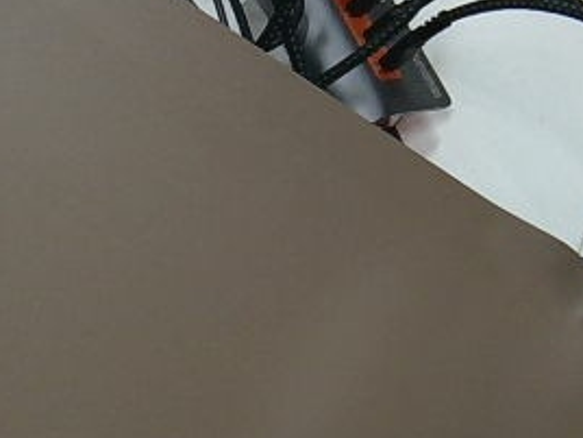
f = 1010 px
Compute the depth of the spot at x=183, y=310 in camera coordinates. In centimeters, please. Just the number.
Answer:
32.3
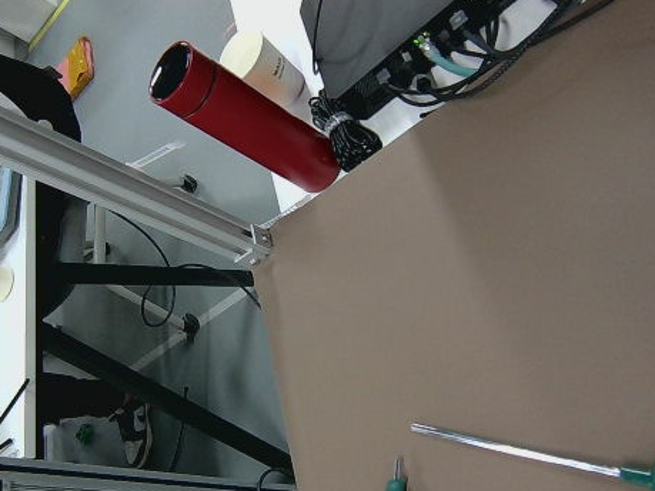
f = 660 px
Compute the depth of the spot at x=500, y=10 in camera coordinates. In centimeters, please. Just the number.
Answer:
61.0
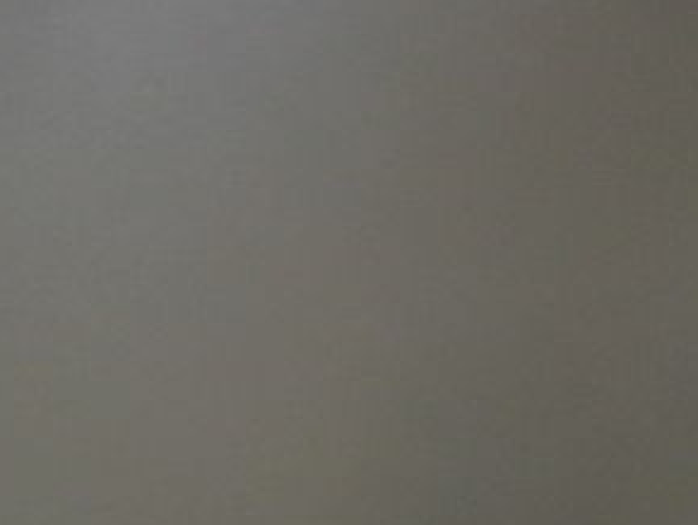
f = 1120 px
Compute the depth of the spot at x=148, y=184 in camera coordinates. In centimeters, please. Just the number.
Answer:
31.9
